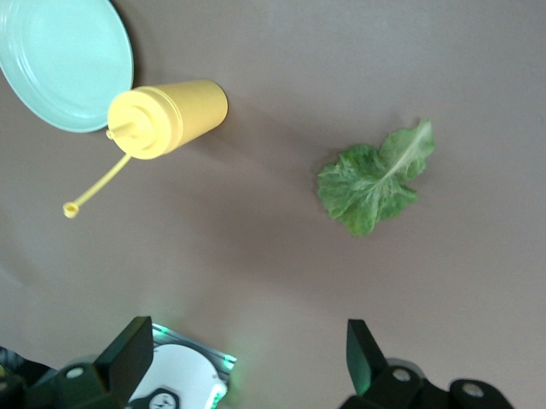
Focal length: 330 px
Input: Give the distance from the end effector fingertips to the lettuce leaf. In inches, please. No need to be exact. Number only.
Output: 12
